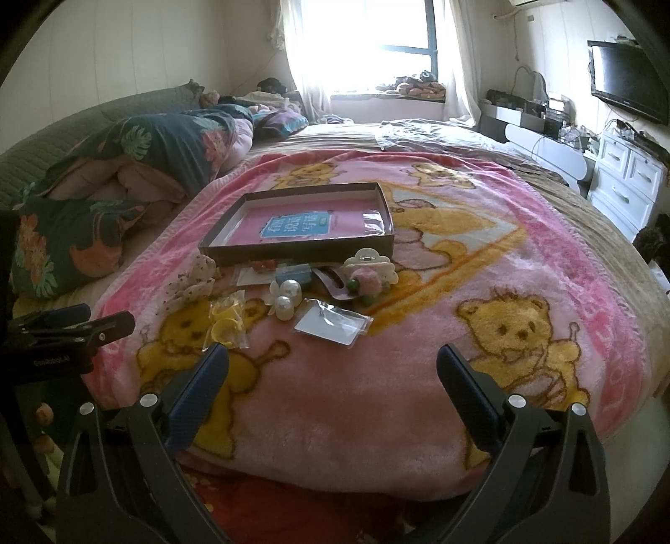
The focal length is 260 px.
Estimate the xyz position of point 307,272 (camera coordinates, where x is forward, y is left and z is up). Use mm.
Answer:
(310, 30, 3)

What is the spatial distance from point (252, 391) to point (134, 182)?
68.5cm

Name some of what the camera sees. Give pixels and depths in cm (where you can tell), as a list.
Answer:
- brown hair clip [335,285]: 29.4 cm
- shallow dark box [379,197]
- bundled dark floral duvet [138,168]: 50.9 cm
- pink flower clip [369,274]: 28.7 cm
- clear sleeve [333,324]
- dotted fabric bow [191,285]: 31.3 cm

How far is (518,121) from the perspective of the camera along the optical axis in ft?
4.940

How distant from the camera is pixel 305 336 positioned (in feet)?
0.858

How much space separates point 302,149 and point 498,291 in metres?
1.016

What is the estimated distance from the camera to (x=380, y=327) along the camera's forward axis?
0.266 meters

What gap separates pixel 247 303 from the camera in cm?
31.5

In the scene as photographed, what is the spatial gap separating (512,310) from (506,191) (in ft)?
1.532

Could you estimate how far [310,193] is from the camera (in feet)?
1.755

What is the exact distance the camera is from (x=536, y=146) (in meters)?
1.338

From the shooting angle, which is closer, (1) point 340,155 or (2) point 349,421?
(2) point 349,421

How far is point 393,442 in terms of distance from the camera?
18.2cm

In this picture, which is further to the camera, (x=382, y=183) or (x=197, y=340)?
(x=382, y=183)

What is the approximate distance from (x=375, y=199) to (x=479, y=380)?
48.7 centimetres

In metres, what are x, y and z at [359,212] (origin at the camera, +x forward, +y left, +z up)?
(0.482, -0.052, 0.120)

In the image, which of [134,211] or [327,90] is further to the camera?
[327,90]

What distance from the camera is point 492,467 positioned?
4.3 cm
